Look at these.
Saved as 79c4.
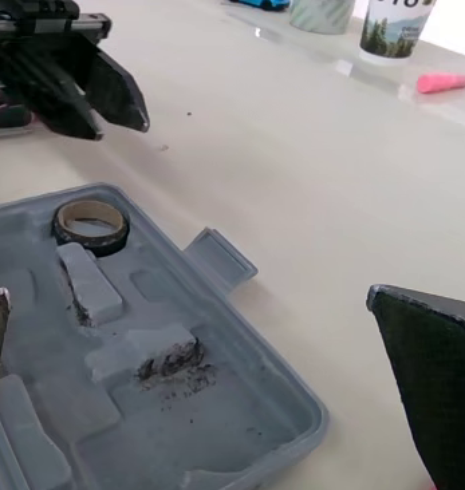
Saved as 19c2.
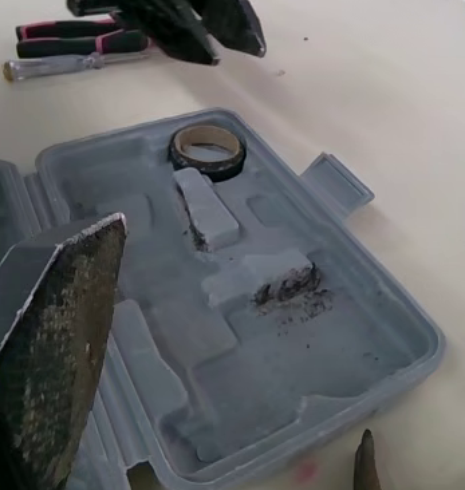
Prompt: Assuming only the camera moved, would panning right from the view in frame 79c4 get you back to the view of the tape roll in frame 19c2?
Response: no

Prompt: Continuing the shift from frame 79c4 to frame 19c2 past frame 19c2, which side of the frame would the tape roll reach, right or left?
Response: right

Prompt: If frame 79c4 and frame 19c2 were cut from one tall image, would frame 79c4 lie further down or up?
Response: up

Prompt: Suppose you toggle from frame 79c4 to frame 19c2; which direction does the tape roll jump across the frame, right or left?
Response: right

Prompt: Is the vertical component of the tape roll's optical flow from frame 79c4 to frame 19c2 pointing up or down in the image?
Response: up

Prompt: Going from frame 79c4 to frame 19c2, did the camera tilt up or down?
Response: down

